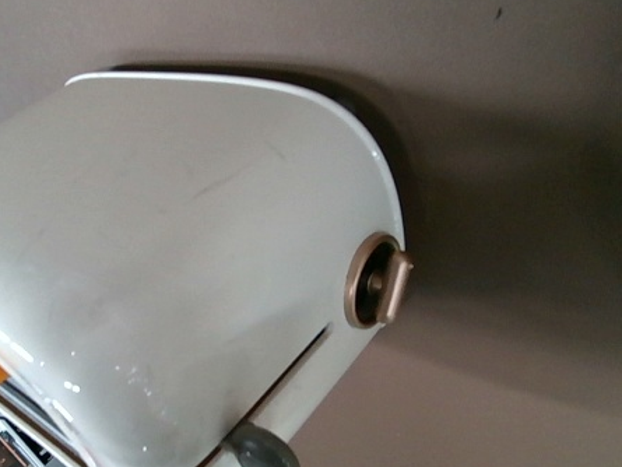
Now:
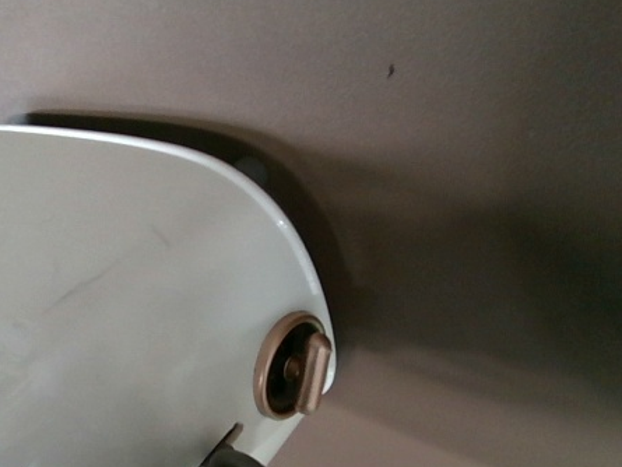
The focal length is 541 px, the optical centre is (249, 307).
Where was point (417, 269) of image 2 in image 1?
[491, 202]
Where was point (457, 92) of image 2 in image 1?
[557, 31]
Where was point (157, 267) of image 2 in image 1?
[277, 176]
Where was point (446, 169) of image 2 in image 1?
[535, 104]
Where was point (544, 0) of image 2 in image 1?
out of view
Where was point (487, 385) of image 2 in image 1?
[541, 315]
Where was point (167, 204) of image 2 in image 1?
[280, 127]
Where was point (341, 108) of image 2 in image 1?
[444, 49]
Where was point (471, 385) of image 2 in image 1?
[526, 317]
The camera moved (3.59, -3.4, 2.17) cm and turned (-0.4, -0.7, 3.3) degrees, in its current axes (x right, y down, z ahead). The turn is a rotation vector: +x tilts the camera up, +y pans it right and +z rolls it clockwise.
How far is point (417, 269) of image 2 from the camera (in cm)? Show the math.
Same point in image 1: (491, 202)
Lens distortion: small
Without the rotation = (491, 202) rotated by (0.4, 0.7, -3.3) degrees = (493, 183)
Parallax in y = 183 − 269 = -86 px
Pixels from centre = 183 − 307 = -124 px
Depth = (focal length × move down − pixels from centre × move ahead) ÷ parallax = (541 × (-3.4) − (-124) × 2.17) ÷ (-86) = (-1839.4 − (-269.08)) ÷ (-86) = -1570.32 ÷ (-86) = 18.3 cm
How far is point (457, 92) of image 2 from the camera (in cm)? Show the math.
Same point in image 1: (557, 31)
Lens distortion: small
Without the rotation = (557, 31) rotated by (0.4, 0.7, -3.3) degrees = (550, 7)
Parallax in x = 550 − 457 = 93 px
Pixels from centre = 550 − 249 = 301 px
Depth = (focal length × move right − pixels from centre × move ahead) ÷ parallax = (541 × 3.59 − 301 × 2.17) ÷ 93 = (1942.19 − 653.17) ÷ 93 = 1289.02 ÷ 93 = 13.9 cm
